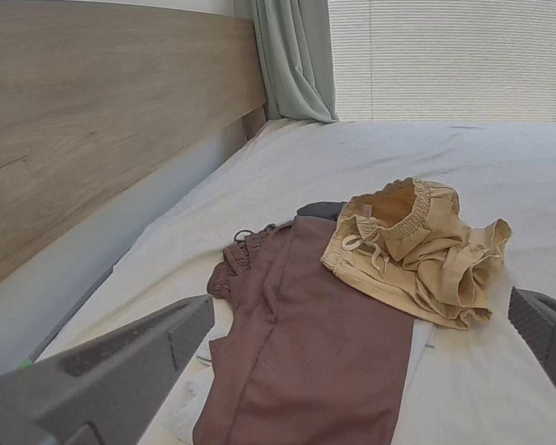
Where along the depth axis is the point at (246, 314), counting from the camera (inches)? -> 16.9 in, roughly.
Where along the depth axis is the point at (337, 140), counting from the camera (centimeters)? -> It's 112.3 cm away.
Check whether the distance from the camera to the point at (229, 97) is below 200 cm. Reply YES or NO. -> YES
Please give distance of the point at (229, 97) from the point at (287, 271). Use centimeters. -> roughly 83.4 cm
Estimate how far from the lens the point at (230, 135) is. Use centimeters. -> I'd estimate 118.1 cm.
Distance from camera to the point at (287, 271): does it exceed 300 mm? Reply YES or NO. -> YES
